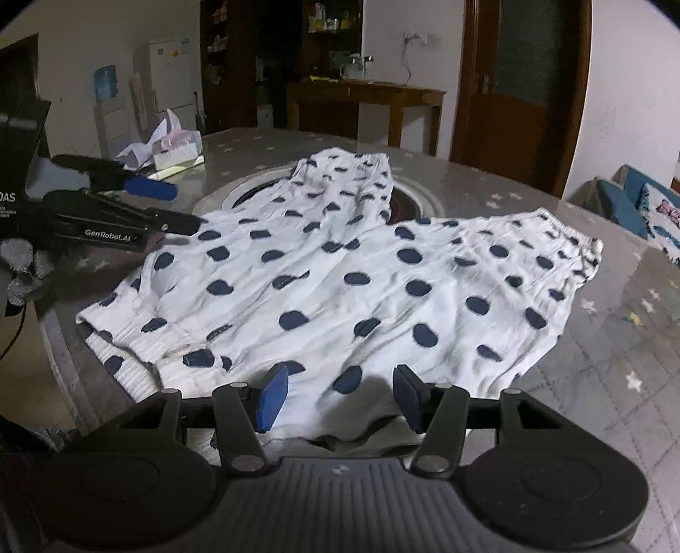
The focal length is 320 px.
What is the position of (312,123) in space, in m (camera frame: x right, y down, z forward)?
(-0.241, -1.537, 2.528)

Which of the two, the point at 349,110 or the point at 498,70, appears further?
the point at 349,110

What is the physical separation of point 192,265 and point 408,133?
231.3 cm

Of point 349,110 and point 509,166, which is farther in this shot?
point 349,110

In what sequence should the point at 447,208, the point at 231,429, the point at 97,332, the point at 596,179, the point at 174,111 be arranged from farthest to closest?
the point at 174,111
the point at 596,179
the point at 447,208
the point at 97,332
the point at 231,429

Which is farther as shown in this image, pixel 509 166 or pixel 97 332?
pixel 509 166

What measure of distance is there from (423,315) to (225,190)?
1.149 feet

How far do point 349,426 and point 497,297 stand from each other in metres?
0.16

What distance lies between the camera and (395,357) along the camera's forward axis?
0.620 ft

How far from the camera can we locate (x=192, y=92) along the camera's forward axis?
8.798 feet

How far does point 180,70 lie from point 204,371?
3.61m

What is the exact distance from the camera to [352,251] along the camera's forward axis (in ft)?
0.91

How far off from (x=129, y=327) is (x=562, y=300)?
35.9 cm

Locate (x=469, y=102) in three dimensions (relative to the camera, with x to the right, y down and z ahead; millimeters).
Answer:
(900, -1329, 1746)

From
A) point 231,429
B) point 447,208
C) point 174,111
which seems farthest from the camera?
point 174,111

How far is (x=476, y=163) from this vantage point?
83.05 inches

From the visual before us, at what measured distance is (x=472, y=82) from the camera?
5.468ft

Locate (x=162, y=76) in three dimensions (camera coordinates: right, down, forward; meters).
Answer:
(-1.775, -2.207, 2.242)

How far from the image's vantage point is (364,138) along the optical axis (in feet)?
7.67

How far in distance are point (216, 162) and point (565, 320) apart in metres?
0.61

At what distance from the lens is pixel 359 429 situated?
15.0cm

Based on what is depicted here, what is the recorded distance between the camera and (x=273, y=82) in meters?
3.27

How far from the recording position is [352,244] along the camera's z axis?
0.931 ft
